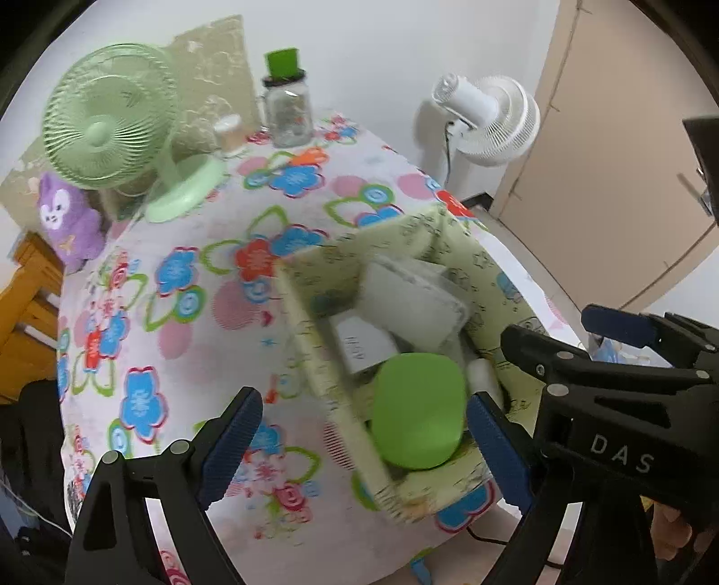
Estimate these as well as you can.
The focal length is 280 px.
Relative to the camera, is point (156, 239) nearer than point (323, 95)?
yep
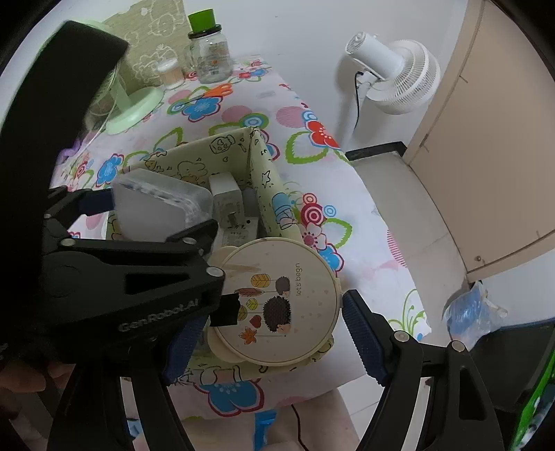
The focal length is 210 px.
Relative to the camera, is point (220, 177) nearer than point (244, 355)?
nope
